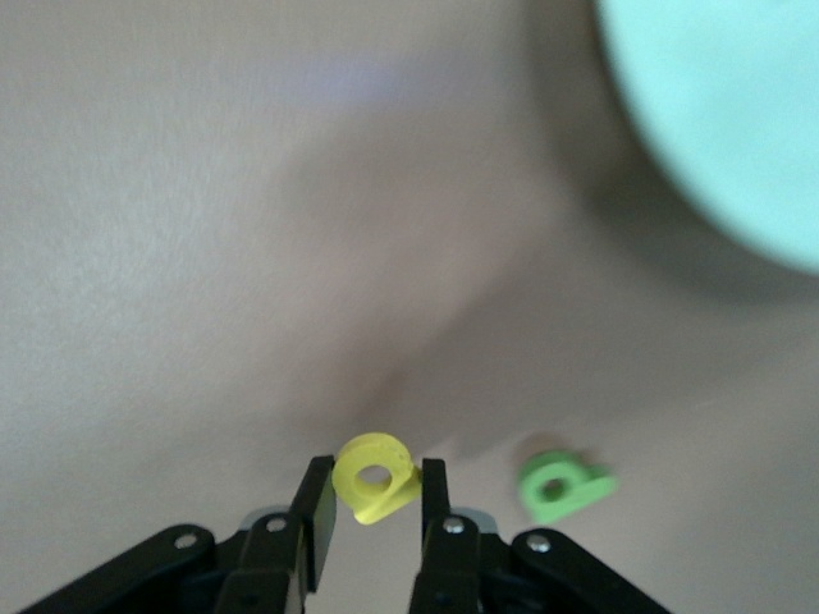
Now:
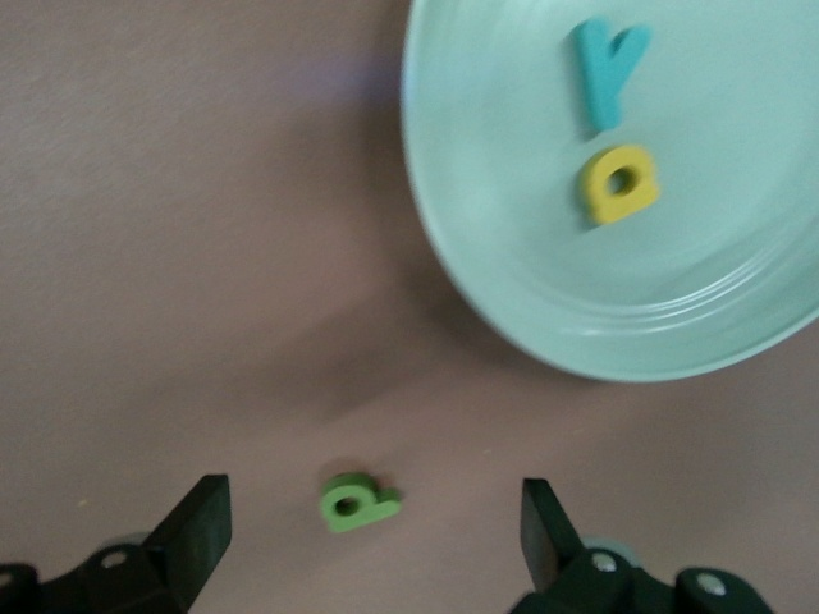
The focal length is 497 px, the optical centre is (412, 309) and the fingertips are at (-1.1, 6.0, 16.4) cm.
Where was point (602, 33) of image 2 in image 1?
out of view
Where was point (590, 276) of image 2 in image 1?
out of view
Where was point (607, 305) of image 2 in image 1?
out of view
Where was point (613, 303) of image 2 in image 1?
out of view
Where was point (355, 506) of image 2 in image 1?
[562, 489]
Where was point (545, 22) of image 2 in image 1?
out of view
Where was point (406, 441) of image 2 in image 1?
[613, 399]
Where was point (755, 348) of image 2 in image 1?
out of view
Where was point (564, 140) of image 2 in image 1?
out of view
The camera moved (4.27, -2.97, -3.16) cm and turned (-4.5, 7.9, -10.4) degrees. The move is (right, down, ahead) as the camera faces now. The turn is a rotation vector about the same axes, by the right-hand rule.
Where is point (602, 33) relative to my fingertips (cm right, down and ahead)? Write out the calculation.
Match in image 1: out of view, so can't triangulate
Estimated depth ≈ 15.9 cm
Right of the camera = (x − centre x) × depth / focal length = (602 − 412) × 15.9 / 497 = 6.1 cm
Down from the camera = (y − centre y) × depth / focal length = (33 − 309) × 15.9 / 497 = -8.8 cm
Offset = (right, down, depth) − fingertips = (6.1, -8.8, 15.9) − (-1.1, 6.0, 16.4) = (7.2, -14.8, -0.5) cm
Between the fingers? no
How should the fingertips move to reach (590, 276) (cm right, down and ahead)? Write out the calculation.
Match in image 1: out of view, so can't triangulate
Estimated depth ≈ 19.1 cm
Right of the camera = (x − centre x) × depth / focal length = (590 − 412) × 19.1 / 497 = 6.8 cm
Down from the camera = (y − centre y) × depth / focal length = (276 − 309) × 19.1 / 497 = -1.3 cm
Offset = (right, down, depth) − fingertips = (6.8, -1.3, 19.1) − (-1.1, 6.0, 16.4) = (7.9, -7.3, 2.7) cm
Between the fingers? no
